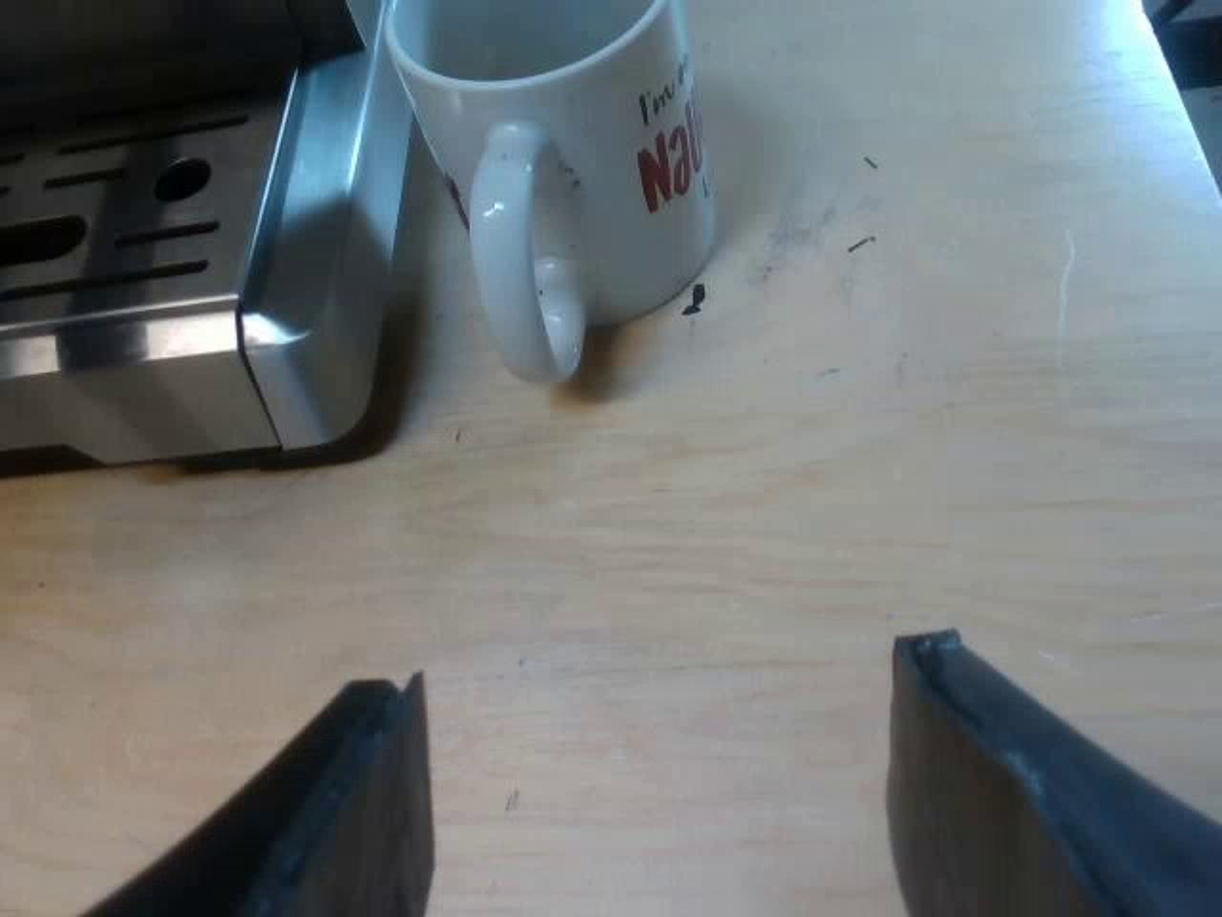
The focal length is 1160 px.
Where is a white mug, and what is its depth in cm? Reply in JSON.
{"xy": [554, 134], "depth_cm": 30.8}
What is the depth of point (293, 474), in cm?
36.4
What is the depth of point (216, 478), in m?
0.37
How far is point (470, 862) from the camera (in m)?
0.29
